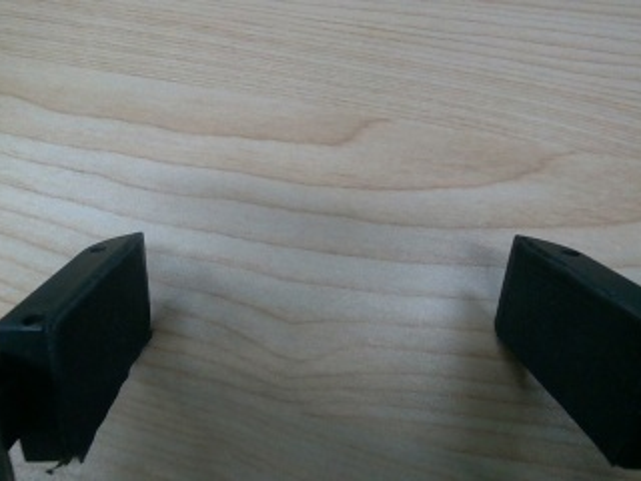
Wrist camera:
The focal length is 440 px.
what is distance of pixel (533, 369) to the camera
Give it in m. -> 0.086 m
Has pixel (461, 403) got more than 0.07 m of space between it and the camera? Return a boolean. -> true
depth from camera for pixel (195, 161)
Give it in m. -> 0.122 m
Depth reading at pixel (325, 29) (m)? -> 0.151 m
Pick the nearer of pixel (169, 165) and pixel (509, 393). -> pixel (509, 393)
